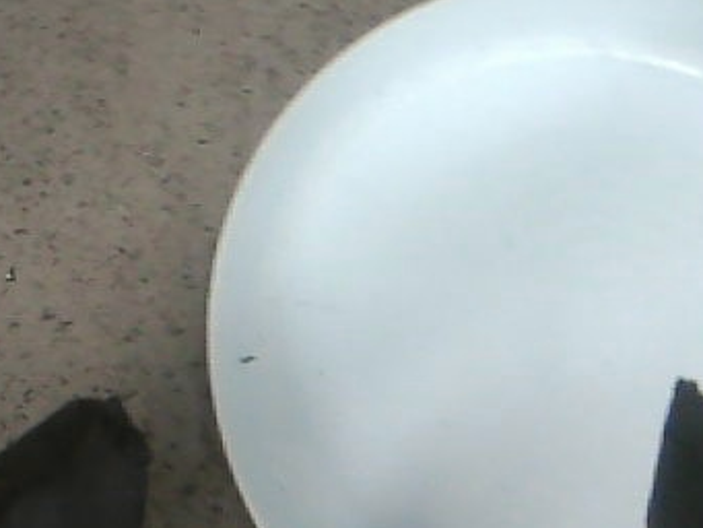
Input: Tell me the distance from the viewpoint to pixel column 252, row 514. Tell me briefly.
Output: About 20.2 cm from the camera.
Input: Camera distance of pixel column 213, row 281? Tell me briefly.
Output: Approximately 22.0 cm.
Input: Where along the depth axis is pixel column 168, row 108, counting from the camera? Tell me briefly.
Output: Looks like 25.7 cm.
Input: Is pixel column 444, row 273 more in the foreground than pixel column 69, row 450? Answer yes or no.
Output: No
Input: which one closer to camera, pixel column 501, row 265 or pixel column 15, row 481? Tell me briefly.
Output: Looks like pixel column 15, row 481.
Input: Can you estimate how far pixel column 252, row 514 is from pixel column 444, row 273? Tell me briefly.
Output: roughly 7.4 cm
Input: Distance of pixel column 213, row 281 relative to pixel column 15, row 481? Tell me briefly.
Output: About 13.0 cm apart.
